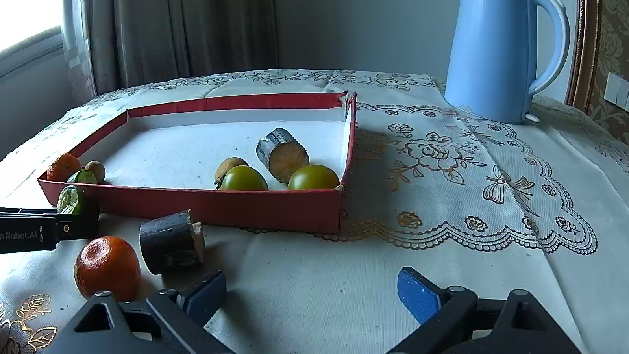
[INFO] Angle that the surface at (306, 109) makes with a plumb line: 19 deg
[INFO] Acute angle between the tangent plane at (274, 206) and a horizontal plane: 84 deg
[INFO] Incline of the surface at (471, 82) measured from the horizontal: 85 deg
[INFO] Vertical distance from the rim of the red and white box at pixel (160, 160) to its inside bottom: 33 mm
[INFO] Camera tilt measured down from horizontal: 32 deg
